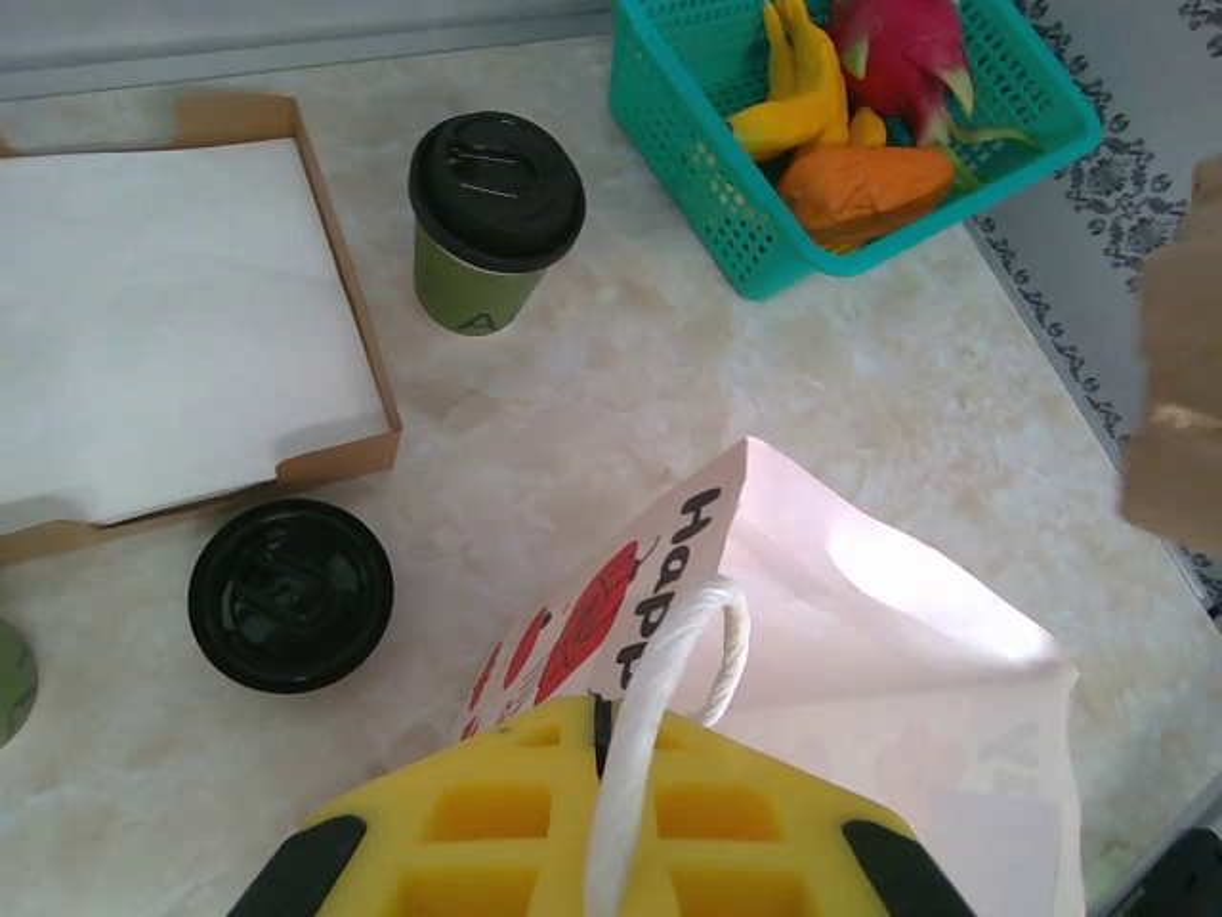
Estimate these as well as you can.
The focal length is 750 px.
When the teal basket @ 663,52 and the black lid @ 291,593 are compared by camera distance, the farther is the teal basket.
